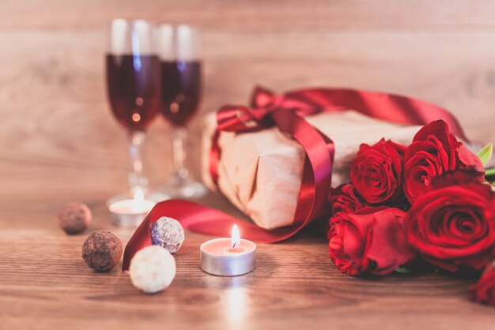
(1) How far does the camera sit from the gift box @ (282,162)?
Solution: approx. 573 millimetres
(2) Tell me the distance from the viewpoint to the wine glass @ (134,92).
Solution: approx. 663 millimetres
(3) i need the depth for the white coated truffle @ (152,269)
Solution: approx. 474 millimetres
